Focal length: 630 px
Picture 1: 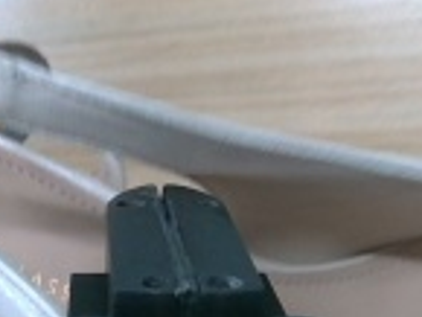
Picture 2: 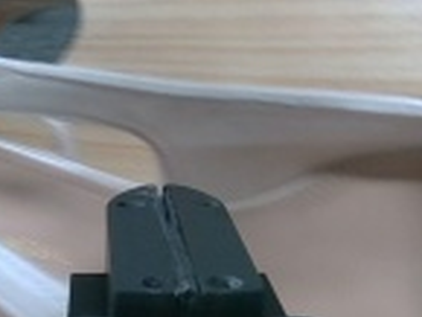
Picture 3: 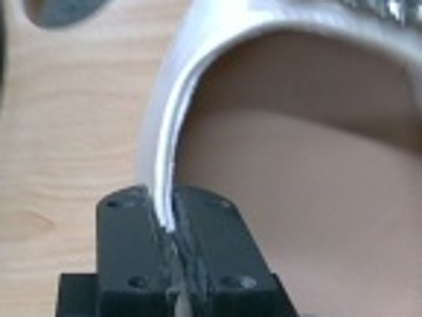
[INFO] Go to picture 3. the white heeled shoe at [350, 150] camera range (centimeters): 18
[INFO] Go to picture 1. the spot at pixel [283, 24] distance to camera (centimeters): 20
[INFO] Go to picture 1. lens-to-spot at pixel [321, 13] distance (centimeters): 20
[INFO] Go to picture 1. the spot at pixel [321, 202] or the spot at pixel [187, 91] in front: spot at pixel [321, 202]
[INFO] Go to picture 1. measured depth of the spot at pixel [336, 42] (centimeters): 19
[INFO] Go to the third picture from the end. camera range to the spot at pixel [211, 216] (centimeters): 11
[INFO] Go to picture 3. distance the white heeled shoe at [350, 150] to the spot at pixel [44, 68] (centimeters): 12
